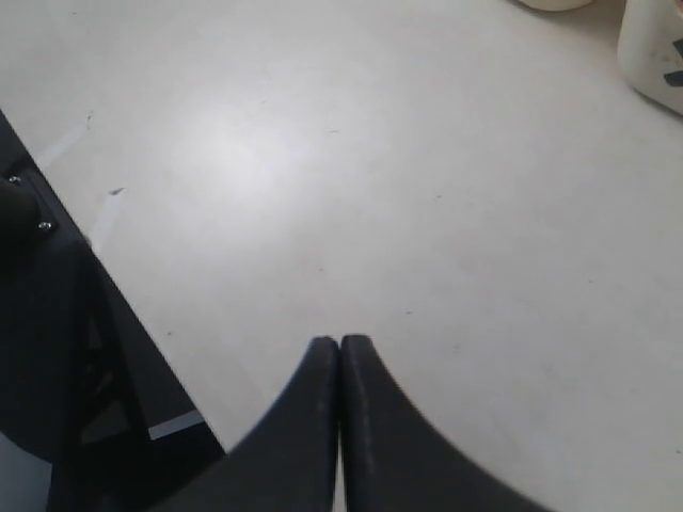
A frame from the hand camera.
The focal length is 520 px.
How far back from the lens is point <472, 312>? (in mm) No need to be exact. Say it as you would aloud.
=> three hundred seventy-four millimetres
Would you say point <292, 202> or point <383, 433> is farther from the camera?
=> point <292, 202>
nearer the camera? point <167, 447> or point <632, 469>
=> point <632, 469>
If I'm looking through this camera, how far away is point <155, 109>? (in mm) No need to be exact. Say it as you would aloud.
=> five hundred thirty-four millimetres
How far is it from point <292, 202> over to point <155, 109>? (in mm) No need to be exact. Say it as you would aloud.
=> one hundred ninety-six millimetres
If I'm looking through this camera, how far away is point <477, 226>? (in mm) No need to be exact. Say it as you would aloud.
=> three hundred ninety-eight millimetres
